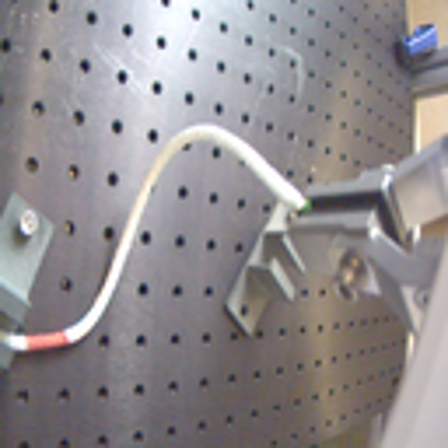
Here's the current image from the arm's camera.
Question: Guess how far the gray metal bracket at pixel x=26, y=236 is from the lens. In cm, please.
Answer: about 18.3 cm

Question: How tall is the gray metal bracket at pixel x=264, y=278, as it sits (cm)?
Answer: about 2.9 cm

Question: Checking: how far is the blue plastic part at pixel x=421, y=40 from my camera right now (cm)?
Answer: about 40.9 cm

